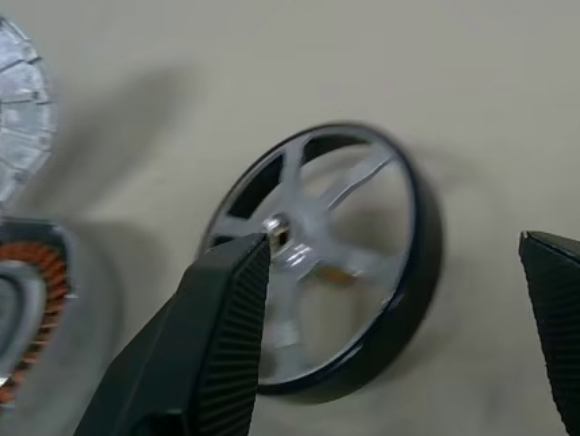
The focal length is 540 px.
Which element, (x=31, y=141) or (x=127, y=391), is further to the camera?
(x=31, y=141)

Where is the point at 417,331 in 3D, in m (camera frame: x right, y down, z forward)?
(0.030, 0.027, 0.126)

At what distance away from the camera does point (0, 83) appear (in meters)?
0.203

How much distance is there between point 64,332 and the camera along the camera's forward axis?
170 mm

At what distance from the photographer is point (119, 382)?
64 mm

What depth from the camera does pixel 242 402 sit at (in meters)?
0.077

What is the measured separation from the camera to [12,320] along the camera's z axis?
18.0cm

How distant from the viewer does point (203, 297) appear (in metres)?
0.074

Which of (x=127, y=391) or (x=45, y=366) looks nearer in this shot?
(x=127, y=391)

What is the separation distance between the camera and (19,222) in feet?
0.660

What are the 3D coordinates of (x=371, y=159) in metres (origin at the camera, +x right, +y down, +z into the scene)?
(0.022, -0.016, 0.139)

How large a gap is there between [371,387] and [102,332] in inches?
4.00

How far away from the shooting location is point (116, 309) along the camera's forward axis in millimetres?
202

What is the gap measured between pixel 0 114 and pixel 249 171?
10.3 cm

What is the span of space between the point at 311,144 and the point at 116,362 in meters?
0.104

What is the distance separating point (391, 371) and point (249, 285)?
2.41 inches

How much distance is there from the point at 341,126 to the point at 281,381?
0.071 meters

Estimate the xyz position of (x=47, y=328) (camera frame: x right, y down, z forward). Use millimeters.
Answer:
(-74, 34, 173)

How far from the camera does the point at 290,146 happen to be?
0.162 m

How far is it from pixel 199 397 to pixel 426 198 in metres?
0.083
